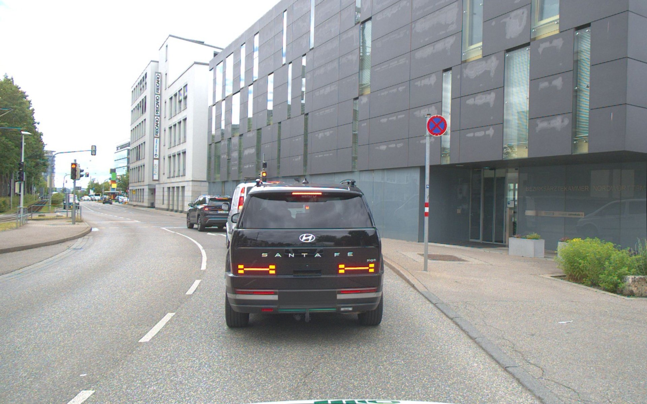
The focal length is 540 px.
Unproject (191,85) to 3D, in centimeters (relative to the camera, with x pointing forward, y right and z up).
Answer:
(5624, -1423, 1119)

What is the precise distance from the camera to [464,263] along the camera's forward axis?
41.8 ft

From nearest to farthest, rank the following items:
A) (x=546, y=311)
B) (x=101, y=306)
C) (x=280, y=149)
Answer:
(x=546, y=311) → (x=101, y=306) → (x=280, y=149)

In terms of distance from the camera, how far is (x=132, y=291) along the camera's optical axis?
9242 mm

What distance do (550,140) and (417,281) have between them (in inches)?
298

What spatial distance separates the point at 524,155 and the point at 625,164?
3.29 metres

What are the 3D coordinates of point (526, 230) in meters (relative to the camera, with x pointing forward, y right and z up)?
(19.53, 7.09, -1.07)

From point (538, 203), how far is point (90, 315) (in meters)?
16.0

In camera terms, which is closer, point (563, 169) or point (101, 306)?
point (101, 306)

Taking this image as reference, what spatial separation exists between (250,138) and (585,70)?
2719 cm

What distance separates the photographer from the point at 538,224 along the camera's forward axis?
19.1m

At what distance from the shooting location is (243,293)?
583 cm

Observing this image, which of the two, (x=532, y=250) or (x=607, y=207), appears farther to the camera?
(x=607, y=207)

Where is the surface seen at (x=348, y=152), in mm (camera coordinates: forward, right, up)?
(25548, 949, 2075)

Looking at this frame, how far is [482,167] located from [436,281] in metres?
12.2

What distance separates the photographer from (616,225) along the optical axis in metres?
16.8

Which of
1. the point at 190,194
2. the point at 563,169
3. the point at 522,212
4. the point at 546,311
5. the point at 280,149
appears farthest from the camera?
the point at 190,194

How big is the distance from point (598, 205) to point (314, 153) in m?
15.1

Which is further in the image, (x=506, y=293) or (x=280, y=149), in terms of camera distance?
(x=280, y=149)

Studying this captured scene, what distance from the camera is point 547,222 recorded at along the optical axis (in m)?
18.8

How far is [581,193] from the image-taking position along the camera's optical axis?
17.8m

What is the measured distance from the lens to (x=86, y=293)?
30.2 ft

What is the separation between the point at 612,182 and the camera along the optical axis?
55.5 feet
